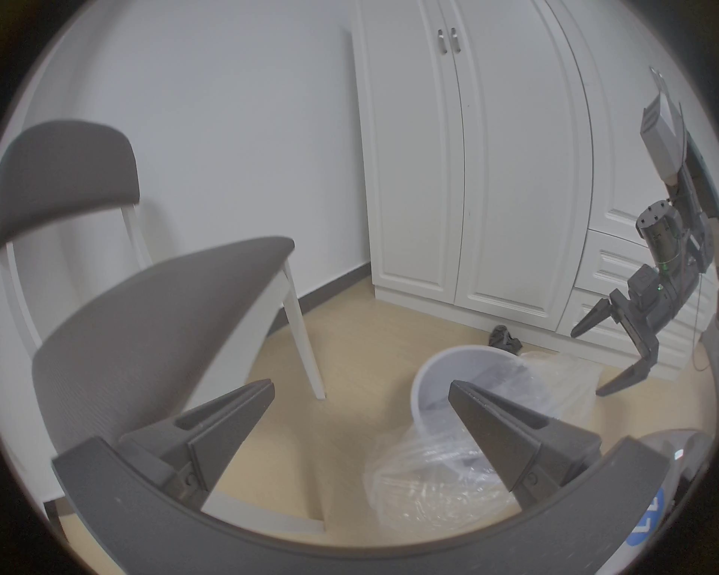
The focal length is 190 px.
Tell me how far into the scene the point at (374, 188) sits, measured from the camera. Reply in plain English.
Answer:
The depth is 73.5cm.
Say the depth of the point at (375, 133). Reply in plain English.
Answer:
It's roughly 62.3cm from the lens.
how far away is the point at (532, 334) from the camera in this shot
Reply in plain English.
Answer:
Around 55.2cm.
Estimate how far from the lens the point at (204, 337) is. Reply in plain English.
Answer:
About 9.0cm.
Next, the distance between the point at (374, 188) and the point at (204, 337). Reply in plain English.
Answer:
My estimate is 79.2cm.
